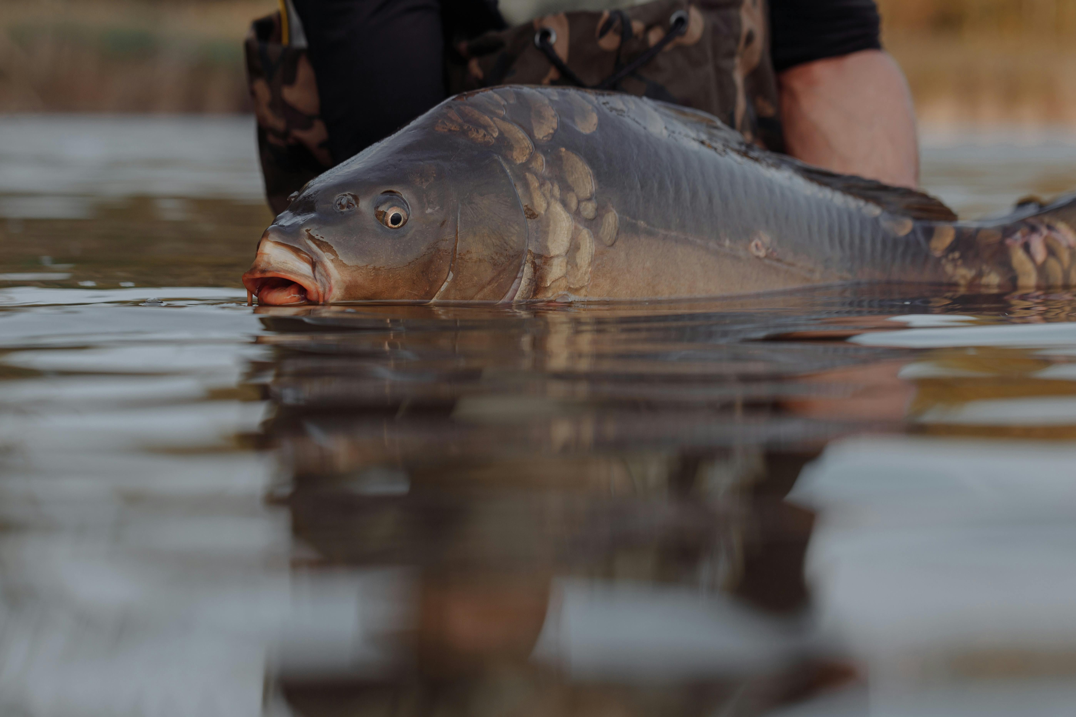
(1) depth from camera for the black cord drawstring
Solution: 50.4 in.
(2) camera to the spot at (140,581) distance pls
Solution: 24.8 in.
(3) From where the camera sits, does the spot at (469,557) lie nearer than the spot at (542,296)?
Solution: Yep.
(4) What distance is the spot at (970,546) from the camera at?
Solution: 25.5 in.
